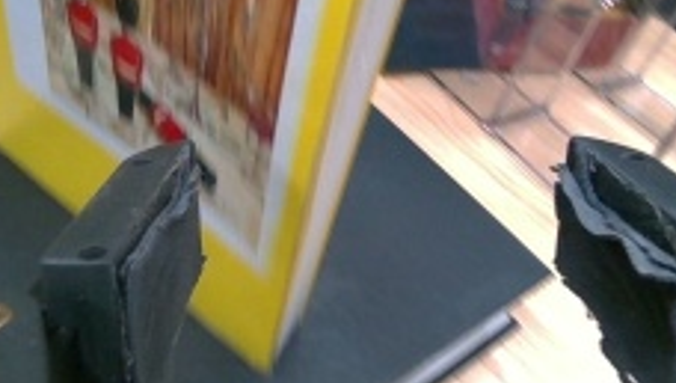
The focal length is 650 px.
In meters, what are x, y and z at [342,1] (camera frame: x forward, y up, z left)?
(0.110, 0.033, -0.001)

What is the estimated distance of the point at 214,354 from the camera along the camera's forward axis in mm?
187

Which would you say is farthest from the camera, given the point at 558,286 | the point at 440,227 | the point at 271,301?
the point at 558,286

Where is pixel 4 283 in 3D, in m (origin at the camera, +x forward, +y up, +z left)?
(0.188, -0.026, 0.097)

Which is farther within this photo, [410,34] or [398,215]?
[410,34]

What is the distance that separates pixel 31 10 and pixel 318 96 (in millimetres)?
98

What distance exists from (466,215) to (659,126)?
206 millimetres

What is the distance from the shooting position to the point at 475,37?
1.198 feet

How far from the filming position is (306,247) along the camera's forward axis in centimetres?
15.5

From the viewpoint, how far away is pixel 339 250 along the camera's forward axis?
22.2cm

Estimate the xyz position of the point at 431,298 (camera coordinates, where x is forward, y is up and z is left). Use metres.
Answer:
(0.216, -0.035, -0.031)

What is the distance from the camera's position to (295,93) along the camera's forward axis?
12.7 centimetres

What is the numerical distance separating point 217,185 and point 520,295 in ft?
0.394

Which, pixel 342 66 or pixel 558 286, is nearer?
pixel 342 66

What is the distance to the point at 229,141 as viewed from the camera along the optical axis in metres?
0.146

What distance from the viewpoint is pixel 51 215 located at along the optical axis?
8.14 inches

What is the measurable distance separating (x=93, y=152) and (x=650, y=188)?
152mm

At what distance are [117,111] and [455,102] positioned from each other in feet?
0.756

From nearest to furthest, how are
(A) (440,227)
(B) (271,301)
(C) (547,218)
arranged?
(B) (271,301)
(A) (440,227)
(C) (547,218)

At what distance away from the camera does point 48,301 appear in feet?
0.218

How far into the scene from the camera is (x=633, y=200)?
0.083m

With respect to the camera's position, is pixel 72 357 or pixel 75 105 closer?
pixel 72 357

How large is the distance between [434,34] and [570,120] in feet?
0.310
